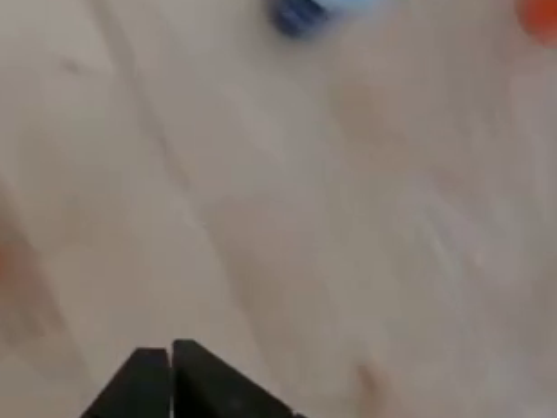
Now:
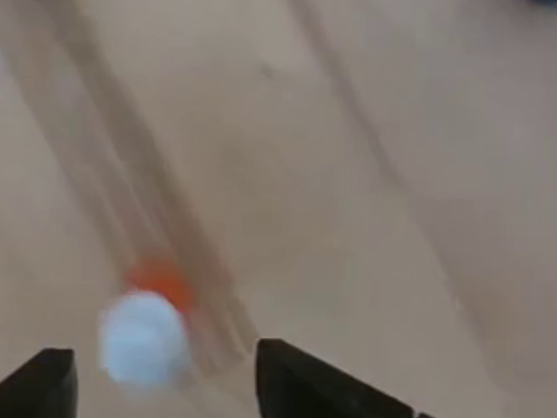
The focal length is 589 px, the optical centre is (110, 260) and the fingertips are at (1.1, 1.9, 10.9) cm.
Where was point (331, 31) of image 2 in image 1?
[128, 38]
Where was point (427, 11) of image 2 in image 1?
[205, 29]
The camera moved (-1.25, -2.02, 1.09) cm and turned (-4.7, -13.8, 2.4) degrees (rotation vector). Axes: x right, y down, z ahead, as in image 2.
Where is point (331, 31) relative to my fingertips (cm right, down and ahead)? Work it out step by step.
In image 1: (128, 38)
Lens distortion: small
Corrected for the turn = (128, 38) rotated by (4.7, 13.8, -2.4) degrees = (266, -32)
Shift in x = 266 - 331 = -65 px
Pixels from centre = 266 - 110 = 156 px
Depth = (focal length * move right - pixels from centre * move ahead) / shift = (589 * (-1.25) - 156 * 1.09) / (-65) = (-736.25 - 170.04) / (-65) = -906.29 / (-65) = 13.9 cm
Right of the camera = (x - centre x) * depth / focal length = (331 - 110) * 13.9 / 589 = 5.2 cm
Down from the camera = (y - centre y) * depth / focal length = (31 - 260) * 13.9 / 589 = -5.4 cm
From the fingertips = (right, down, depth) - fingertips = (5.2, -5.4, 13.9) - (1.1, 1.9, 10.9) = (4.1, -7.3, 3.0) cm
Between the fingers? no
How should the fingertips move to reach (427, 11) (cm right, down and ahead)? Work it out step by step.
In image 1: (205, 29)
Lens distortion: small
Corrected for the turn = (205, 29) rotated by (4.7, 13.8, -2.4) degrees = (354, -56)
Shift in x = 354 - 427 = -73 px
Pixels from centre = 354 - 110 = 244 px
Depth = (focal length * move right - pixels from centre * move ahead) / shift = (589 * (-1.25) - 244 * 1.09) / (-73) = (-736.25 - 265.96) / (-73) = -1002.21 / (-73) = 13.7 cm
Right of the camera: about 7.5 cm
Down from the camera: about -5.9 cm
From the fingertips = (right, down, depth) - fingertips = (7.5, -5.9, 13.7) - (1.1, 1.9, 10.9) = (6.4, -7.8, 2.8) cm
Between the fingers? no
